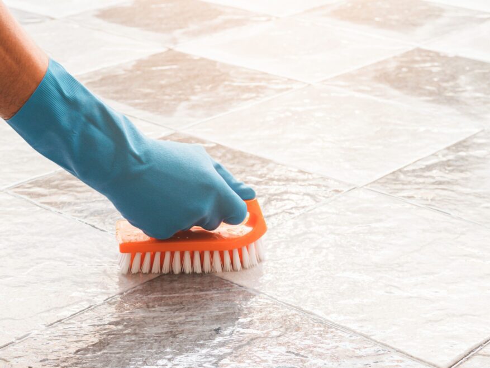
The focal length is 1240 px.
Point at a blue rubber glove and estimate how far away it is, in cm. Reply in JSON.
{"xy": [127, 161], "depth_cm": 120.2}
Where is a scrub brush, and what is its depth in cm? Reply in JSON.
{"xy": [194, 248], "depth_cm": 123.9}
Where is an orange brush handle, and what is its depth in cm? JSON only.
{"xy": [195, 235], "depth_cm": 125.6}
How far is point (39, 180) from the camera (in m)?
1.458
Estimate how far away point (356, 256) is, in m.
1.274
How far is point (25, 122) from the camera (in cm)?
116.3
